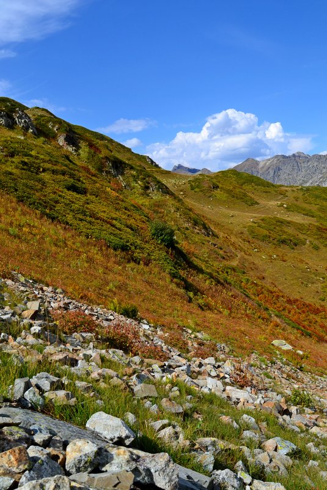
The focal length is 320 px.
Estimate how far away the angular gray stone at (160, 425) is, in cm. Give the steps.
Edge pixels: (152, 428), (168, 420)
Actual size ≈ 28.4 cm
Apparent size = √((168 - 152)² + (428 - 420)²) = 18 px
Depth = focal length · actual size / apparent size = 320 · 28.4 / 18 = 504.9 cm
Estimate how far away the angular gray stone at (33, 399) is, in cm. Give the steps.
Edge pixels: (28, 388), (41, 408)
Actual size ≈ 33.1 cm
Apparent size = √((41 - 28)² + (408 - 388)²) = 24 px
Depth = focal length · actual size / apparent size = 320 · 33.1 / 24 = 441.3 cm
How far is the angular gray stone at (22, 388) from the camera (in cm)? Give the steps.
Edge pixels: (18, 378), (18, 400)
Actual size ≈ 31.0 cm
Apparent size = 400 - 378 = 22 px
Depth = focal length · actual size / apparent size = 320 · 31.0 / 22 = 450.9 cm
